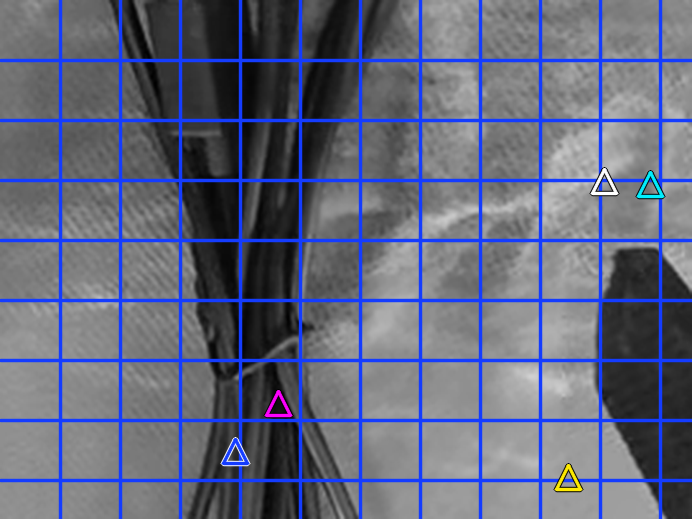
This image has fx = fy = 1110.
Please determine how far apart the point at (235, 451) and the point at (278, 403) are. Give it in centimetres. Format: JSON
{"estimate_cm": 1.0}
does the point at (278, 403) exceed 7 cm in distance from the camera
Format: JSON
{"estimate": true}
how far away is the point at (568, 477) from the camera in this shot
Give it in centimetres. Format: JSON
{"estimate_cm": 19.2}
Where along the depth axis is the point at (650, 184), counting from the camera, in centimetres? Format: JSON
{"estimate_cm": 17.5}
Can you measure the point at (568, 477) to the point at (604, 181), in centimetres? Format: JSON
{"estimate_cm": 5.2}
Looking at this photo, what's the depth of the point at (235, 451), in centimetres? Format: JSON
{"estimate_cm": 17.1}
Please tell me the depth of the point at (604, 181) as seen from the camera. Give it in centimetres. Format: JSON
{"estimate_cm": 17.3}
